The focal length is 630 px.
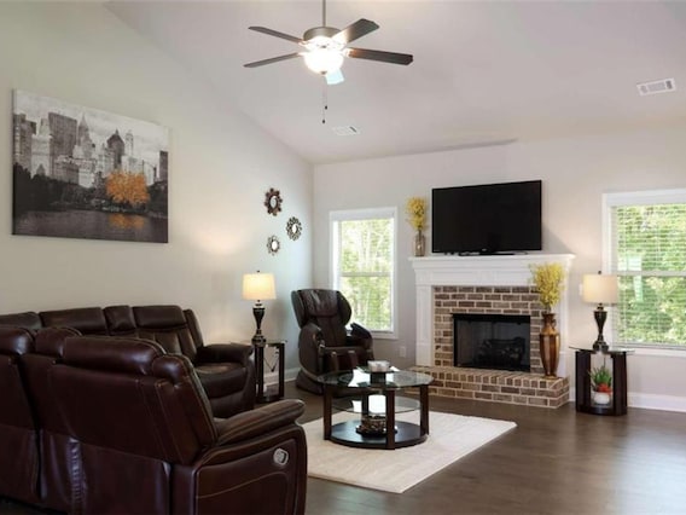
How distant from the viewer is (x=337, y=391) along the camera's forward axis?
22.2ft

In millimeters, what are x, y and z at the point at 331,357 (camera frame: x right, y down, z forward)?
(-120, 1047, 6672)

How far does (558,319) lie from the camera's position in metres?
6.64

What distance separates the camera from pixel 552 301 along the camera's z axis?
6.41m

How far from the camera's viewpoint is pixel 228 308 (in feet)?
23.1

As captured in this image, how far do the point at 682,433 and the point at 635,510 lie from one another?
2076 mm

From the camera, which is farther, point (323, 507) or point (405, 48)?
point (405, 48)

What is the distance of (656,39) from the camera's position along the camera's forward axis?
15.9 ft

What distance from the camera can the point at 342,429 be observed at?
5.16 m

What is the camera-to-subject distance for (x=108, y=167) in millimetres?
5769

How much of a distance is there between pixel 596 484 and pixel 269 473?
2167mm

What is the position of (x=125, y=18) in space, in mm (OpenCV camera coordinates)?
(-2023, -2215, 5939)

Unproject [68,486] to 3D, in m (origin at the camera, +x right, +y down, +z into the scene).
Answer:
(-1.37, 1.14, 3.20)

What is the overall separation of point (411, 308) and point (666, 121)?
342cm

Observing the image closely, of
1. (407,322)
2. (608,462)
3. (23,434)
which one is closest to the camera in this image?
(23,434)

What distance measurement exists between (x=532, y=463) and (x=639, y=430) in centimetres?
150

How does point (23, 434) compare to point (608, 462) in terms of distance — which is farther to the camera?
point (608, 462)

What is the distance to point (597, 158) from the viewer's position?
21.4 ft

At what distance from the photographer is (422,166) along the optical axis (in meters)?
7.68

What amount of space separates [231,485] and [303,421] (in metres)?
2.90

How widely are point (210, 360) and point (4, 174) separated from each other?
7.64 ft

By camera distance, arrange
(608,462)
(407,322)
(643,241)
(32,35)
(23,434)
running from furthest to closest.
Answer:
(407,322), (643,241), (32,35), (608,462), (23,434)

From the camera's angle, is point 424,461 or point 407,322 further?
point 407,322
